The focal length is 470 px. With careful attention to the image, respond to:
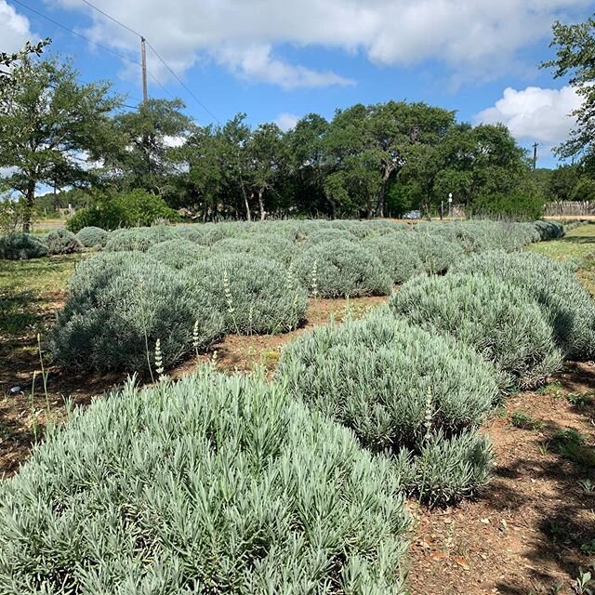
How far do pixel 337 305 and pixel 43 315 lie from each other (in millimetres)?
4276

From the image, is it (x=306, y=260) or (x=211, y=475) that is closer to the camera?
(x=211, y=475)

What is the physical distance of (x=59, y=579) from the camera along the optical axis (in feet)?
4.58

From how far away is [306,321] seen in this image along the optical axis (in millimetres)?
6297

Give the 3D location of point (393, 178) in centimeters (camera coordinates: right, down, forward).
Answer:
(1017, -1263, 5019)

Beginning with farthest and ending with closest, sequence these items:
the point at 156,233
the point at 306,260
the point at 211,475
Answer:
the point at 156,233 > the point at 306,260 > the point at 211,475

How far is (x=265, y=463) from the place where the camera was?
65.8 inches

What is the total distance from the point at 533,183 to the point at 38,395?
5710 centimetres

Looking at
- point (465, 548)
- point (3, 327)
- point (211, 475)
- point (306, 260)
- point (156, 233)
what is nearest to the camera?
point (211, 475)

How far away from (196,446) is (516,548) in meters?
1.72

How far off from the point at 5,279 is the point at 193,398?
401 inches

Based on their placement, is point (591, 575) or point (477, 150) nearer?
point (591, 575)

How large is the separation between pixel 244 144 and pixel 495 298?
42.3 meters

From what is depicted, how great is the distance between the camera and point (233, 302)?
223 inches

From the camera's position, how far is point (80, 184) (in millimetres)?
24266

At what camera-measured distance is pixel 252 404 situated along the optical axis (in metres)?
1.87

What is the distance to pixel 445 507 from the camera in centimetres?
265

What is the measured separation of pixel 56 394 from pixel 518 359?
3.93 meters

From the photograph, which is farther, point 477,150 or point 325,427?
point 477,150

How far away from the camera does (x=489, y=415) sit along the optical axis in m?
3.33

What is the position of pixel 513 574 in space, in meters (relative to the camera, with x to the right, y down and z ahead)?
(0.97, 1.24, 2.13)

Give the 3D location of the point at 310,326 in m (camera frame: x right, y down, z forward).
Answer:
(0.17, 0.37, 6.00)

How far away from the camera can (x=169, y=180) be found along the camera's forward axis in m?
44.7
